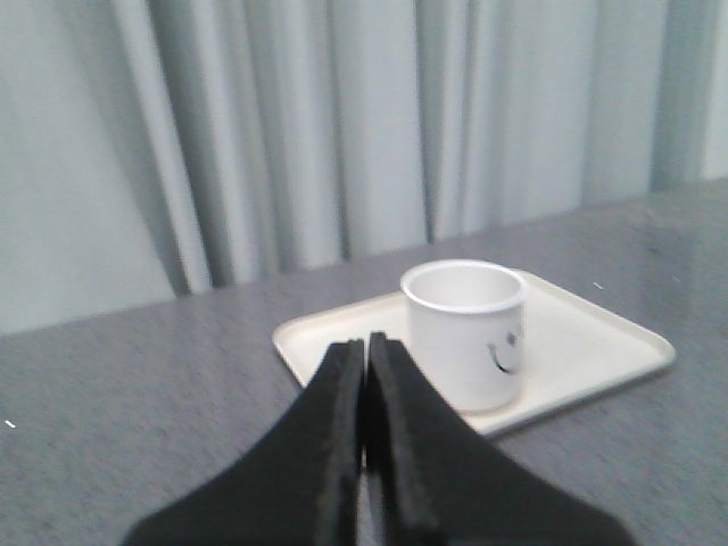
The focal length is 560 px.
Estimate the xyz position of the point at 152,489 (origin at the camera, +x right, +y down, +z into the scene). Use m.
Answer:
(-0.136, 0.156, 0.362)

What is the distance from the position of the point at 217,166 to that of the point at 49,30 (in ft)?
0.687

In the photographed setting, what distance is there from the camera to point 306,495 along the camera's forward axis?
6.3 centimetres

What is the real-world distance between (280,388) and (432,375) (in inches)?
5.14

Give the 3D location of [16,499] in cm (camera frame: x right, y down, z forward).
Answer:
(-22.3, 16.1, 35.8)

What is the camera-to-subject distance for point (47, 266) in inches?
23.15

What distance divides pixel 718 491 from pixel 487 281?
204 mm

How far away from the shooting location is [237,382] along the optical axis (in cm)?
47.4

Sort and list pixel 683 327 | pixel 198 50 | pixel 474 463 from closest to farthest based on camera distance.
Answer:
pixel 474 463 → pixel 683 327 → pixel 198 50

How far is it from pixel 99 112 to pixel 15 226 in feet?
0.472

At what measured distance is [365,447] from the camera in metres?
0.108

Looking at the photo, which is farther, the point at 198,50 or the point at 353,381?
the point at 198,50

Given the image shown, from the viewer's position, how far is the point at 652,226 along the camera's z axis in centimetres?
80.2

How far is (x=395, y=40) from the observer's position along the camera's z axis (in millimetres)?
688

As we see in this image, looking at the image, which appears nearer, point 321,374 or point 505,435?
point 321,374

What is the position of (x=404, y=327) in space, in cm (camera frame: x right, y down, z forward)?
(3.9, 7.8, 54.9)

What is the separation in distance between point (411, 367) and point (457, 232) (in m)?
0.731

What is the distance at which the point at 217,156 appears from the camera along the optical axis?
0.650 metres

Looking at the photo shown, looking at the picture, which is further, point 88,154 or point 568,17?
point 568,17

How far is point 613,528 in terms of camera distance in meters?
0.057

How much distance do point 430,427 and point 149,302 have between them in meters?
0.616

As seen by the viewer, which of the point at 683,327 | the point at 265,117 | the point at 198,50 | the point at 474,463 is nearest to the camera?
the point at 474,463

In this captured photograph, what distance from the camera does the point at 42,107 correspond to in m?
0.537
